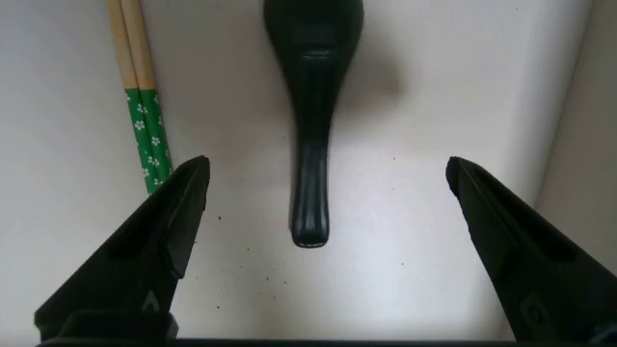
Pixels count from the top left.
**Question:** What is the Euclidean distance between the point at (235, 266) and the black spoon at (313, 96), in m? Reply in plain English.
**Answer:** The point at (235, 266) and the black spoon at (313, 96) sit about 0.137 m from each other.

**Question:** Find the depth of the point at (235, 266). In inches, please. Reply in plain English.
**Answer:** Measured from the camera, the point at (235, 266) is 9.1 in away.

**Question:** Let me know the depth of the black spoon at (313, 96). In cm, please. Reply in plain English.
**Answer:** Seen from the camera, the black spoon at (313, 96) lies at a depth of 17.6 cm.

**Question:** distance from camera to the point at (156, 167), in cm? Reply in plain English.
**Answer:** In this image, the depth of the point at (156, 167) is roughly 18.6 cm.

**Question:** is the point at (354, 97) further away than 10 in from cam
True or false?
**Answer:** false

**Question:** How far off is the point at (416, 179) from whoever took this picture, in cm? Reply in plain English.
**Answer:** Looking through the camera, the point at (416, 179) is about 21.1 cm away.

